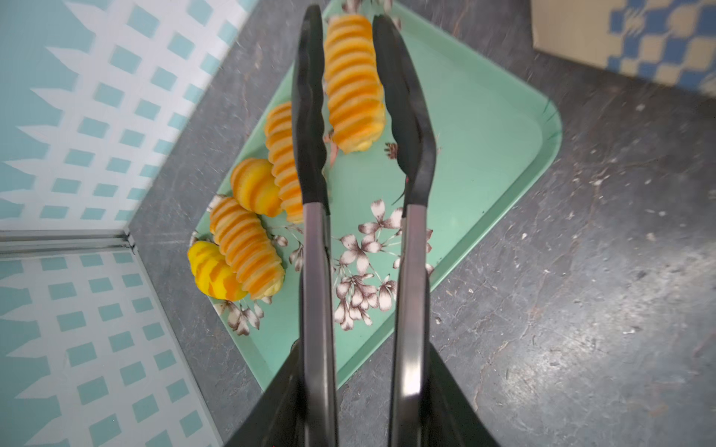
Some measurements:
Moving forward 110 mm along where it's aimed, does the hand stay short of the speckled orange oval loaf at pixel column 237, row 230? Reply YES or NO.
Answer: YES
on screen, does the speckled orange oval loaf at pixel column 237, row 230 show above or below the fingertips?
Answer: above
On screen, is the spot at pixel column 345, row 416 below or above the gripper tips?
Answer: below
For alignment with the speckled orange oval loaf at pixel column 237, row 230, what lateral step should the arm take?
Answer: 163 mm left
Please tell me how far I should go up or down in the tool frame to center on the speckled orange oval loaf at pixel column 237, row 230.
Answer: 76 mm down
